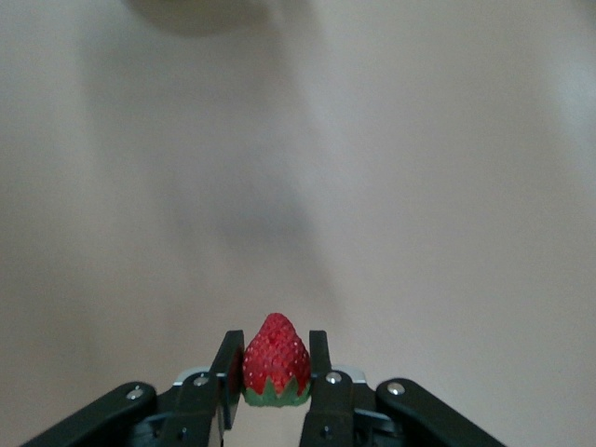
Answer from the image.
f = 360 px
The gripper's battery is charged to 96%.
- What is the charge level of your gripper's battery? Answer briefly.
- 96%
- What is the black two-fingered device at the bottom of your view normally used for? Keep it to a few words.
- Gripping and holding objects
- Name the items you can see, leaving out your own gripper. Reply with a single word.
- Strawberry
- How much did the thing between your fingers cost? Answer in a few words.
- Can't tell from the photo
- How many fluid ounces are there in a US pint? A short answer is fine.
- 16 fluid ounces
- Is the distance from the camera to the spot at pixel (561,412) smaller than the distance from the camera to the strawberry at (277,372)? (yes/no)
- No
